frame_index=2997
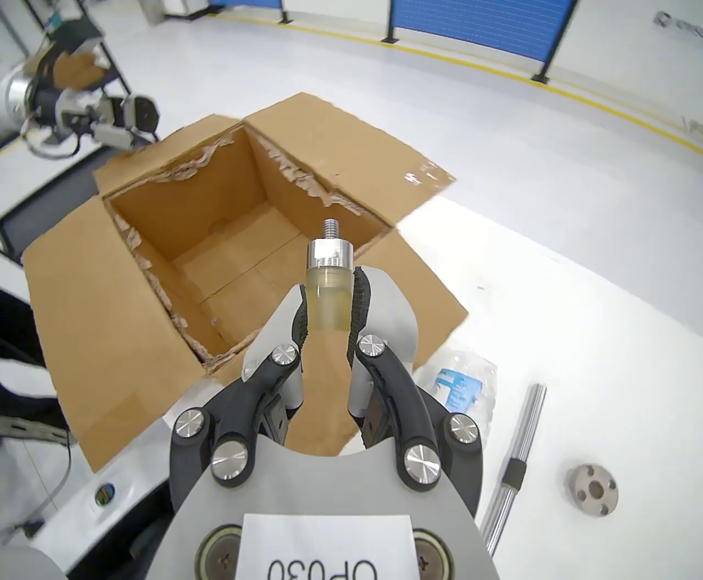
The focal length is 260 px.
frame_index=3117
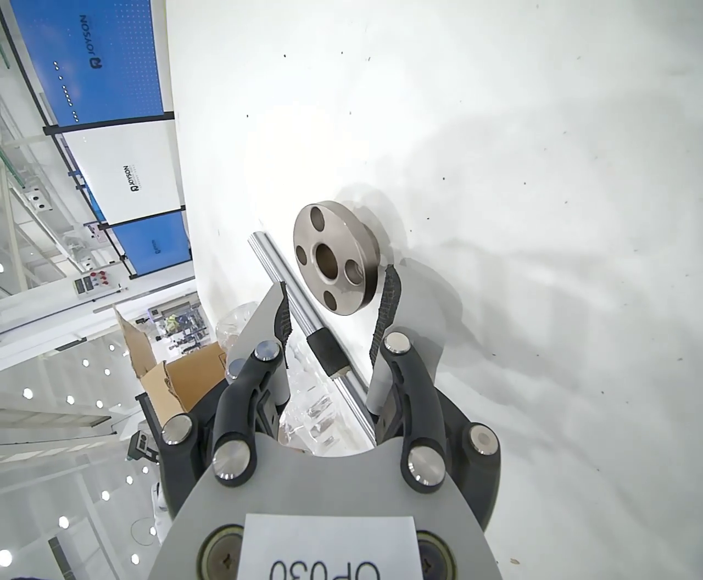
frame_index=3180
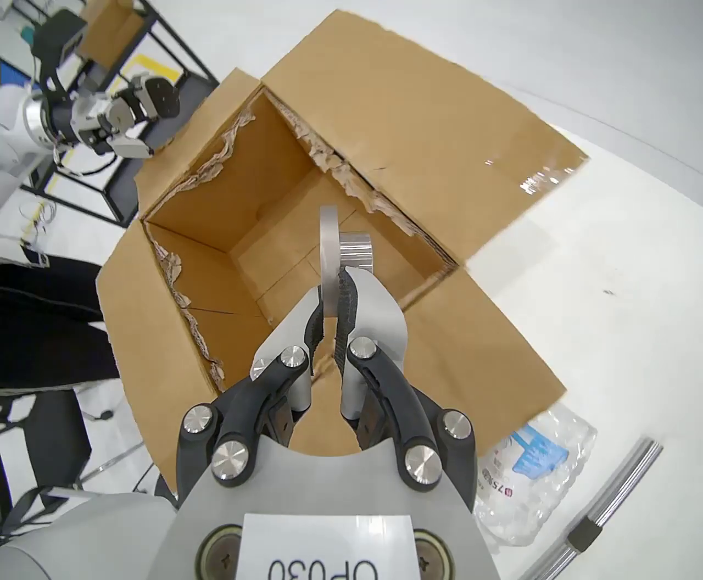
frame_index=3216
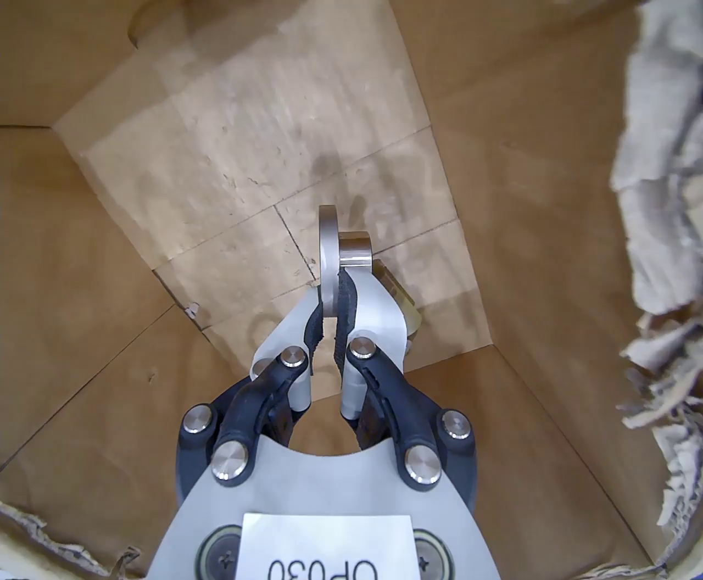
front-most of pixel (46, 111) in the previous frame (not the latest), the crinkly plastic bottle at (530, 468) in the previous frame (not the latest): The crinkly plastic bottle at (530, 468) in the previous frame (not the latest)
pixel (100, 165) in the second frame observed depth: 104.2 inches
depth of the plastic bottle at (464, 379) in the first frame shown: 12.0 inches
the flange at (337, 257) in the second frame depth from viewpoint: 4.6 inches
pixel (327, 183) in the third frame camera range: 16.6 inches
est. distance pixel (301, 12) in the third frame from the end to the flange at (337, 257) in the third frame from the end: 4.2 inches
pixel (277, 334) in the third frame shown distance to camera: 3.8 inches
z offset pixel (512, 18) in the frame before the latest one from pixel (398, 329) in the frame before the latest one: 37.4 inches
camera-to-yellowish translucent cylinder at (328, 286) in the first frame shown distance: 4.7 inches
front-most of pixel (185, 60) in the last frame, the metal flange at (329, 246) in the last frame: The metal flange at (329, 246) in the last frame
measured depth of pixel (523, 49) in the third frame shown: 39.2 inches
